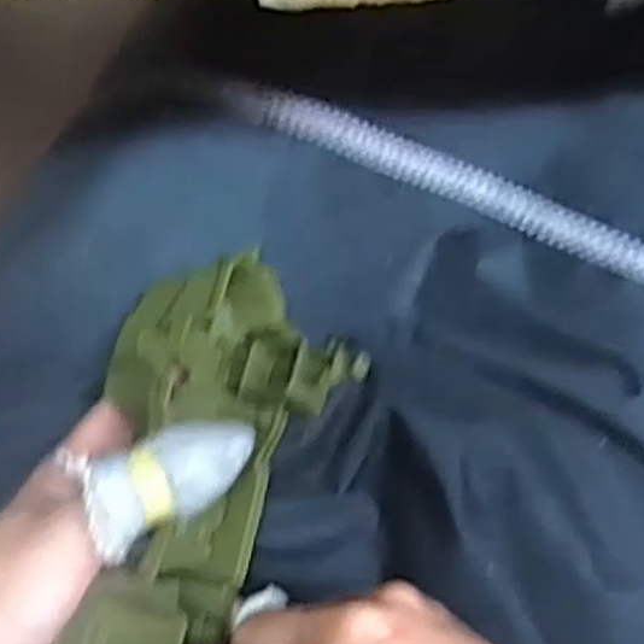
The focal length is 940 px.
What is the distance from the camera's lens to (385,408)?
33.5cm

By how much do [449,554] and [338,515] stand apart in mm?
46

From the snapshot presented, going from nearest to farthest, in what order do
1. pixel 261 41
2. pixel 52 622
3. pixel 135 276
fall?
pixel 52 622 < pixel 135 276 < pixel 261 41

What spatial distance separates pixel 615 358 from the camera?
35.1 centimetres

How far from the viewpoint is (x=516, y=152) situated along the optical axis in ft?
1.241

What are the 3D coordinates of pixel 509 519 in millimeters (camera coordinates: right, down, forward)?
(65, 69, 331)

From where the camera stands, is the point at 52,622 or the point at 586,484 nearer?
the point at 52,622

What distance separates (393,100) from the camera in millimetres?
395

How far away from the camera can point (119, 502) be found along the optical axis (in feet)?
0.839

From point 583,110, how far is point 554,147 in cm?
1.6

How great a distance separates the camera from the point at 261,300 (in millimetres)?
333

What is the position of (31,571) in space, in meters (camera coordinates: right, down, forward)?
(-0.081, 0.070, 0.254)

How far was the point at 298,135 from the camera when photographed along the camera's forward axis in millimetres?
360

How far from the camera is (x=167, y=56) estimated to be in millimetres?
378

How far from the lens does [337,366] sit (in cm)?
31.5

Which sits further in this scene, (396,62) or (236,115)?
(396,62)

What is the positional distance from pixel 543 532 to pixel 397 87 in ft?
0.601

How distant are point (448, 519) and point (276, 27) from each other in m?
0.201

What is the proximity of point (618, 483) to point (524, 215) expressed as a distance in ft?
0.355

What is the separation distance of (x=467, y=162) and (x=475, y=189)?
0.44 inches

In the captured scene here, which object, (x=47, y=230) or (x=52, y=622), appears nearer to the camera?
(x=52, y=622)

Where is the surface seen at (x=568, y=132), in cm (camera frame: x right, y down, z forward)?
(9.1, -7.0, 37.4)

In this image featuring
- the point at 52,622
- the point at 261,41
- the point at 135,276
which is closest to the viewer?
the point at 52,622
